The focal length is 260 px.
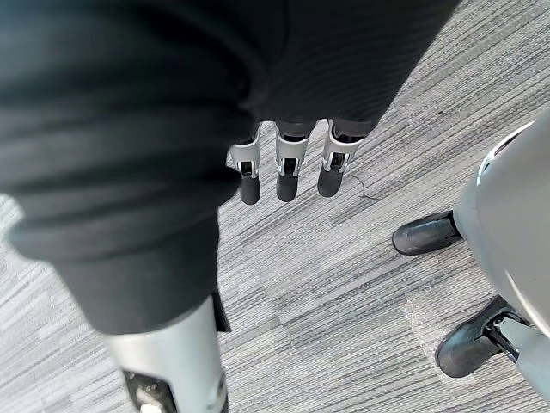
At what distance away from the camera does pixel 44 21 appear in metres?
0.03

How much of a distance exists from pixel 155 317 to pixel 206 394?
0.098 ft

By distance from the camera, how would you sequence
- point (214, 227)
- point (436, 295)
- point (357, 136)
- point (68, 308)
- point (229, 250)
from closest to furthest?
point (214, 227), point (357, 136), point (436, 295), point (229, 250), point (68, 308)

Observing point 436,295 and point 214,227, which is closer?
point 214,227

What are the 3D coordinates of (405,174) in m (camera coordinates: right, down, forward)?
(0.287, -0.089, 0.551)

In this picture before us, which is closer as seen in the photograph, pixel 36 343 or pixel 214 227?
pixel 214 227

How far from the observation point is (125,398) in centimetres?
79.2

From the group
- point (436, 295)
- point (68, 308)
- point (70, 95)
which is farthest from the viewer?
point (68, 308)

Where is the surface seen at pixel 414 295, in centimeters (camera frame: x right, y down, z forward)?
(29.6, 16.0, 53.3)

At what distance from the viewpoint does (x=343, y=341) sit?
0.58m

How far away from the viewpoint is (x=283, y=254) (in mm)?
636

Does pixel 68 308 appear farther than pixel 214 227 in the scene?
Yes

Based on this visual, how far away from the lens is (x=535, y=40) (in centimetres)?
48.2

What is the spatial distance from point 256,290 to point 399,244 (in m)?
0.35

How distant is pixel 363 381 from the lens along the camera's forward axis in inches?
21.90

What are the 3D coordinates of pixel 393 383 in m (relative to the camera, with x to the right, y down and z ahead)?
(0.255, 0.341, 0.536)

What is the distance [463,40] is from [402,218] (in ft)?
1.25

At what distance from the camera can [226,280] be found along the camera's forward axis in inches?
27.16

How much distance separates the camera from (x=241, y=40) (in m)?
0.05

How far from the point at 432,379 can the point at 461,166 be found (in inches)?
16.67

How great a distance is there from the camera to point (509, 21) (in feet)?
1.64

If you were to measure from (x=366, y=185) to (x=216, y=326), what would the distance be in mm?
563

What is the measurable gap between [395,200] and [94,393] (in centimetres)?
107.0
